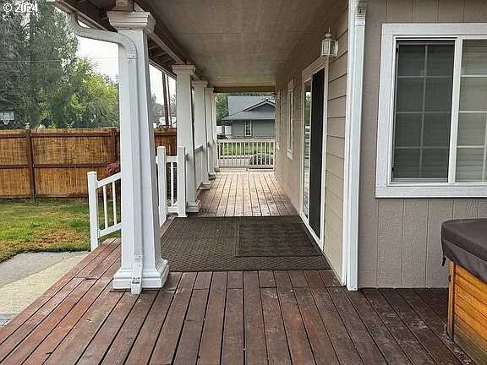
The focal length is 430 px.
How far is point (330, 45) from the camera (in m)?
3.73
